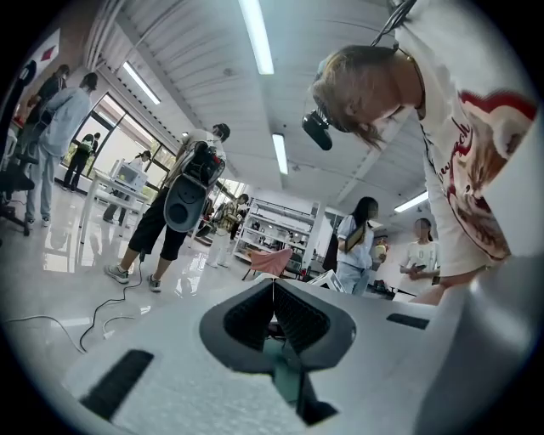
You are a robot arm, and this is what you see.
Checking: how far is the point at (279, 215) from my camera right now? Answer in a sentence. The point at (279, 215) lies at roughly 4.02 metres from the camera.
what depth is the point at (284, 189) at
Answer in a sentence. In camera coordinates, the point at (284, 189) has a depth of 4.69 metres.
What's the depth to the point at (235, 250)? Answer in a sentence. Along the camera's viewing axis, the point at (235, 250) is 3.68 metres out.
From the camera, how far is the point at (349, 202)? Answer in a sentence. In this image, the depth of the point at (349, 202) is roughly 3.85 metres.
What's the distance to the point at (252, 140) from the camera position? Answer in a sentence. Seen from the camera, the point at (252, 140) lies at a depth of 2.81 metres.
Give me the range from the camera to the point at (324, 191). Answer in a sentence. In camera coordinates, the point at (324, 191) has a depth of 3.89 metres.
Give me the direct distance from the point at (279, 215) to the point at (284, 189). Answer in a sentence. Measured point to point, the point at (279, 215) and the point at (284, 189) are 1.19 metres apart.
